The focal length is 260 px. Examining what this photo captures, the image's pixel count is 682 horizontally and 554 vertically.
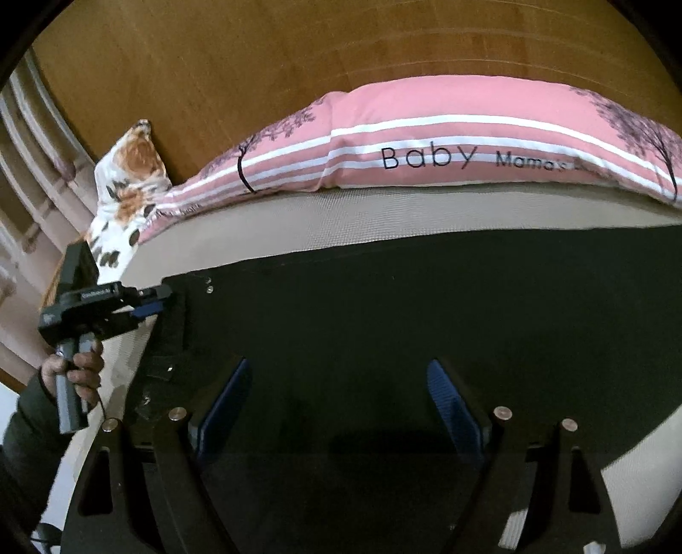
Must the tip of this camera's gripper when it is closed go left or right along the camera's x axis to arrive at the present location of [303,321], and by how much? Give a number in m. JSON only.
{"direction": "left", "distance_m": 0.029}

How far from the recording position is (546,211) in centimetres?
19.0

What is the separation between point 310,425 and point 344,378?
41 mm

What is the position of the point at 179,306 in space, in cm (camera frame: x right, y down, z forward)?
(-18.8, 2.0, 26.8)

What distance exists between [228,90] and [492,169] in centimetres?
48.4

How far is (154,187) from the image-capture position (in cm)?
55.0

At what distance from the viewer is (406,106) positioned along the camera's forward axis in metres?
0.210

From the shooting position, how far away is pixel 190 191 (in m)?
0.374

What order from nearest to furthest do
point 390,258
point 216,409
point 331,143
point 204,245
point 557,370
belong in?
point 216,409 → point 557,370 → point 390,258 → point 331,143 → point 204,245

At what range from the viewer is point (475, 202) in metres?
0.226

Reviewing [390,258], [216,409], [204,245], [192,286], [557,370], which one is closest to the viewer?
[216,409]

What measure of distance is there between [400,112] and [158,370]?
36.7cm

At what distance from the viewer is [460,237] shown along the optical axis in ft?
0.671

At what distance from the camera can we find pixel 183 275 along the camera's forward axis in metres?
0.293

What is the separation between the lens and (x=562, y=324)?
0.440 feet

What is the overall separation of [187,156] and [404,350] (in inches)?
26.93

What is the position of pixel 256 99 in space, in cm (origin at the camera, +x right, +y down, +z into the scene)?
(-15.6, -36.0, 38.6)

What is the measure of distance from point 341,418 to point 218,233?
314mm

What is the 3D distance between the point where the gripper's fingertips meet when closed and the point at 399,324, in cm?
6.6

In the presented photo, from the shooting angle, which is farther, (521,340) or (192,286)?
(192,286)

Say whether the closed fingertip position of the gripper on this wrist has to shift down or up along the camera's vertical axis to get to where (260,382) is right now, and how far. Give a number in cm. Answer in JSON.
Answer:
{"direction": "down", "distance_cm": 3.5}

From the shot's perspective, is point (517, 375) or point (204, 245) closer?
point (517, 375)

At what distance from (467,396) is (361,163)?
0.239 m

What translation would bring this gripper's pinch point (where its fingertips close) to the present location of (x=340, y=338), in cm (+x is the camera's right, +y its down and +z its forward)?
(0.0, -0.1, 5.8)

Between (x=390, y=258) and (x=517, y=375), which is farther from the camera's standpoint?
(x=390, y=258)

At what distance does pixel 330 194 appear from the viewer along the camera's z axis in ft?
1.001

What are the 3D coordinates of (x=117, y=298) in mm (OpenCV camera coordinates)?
(-235, 9, 207)
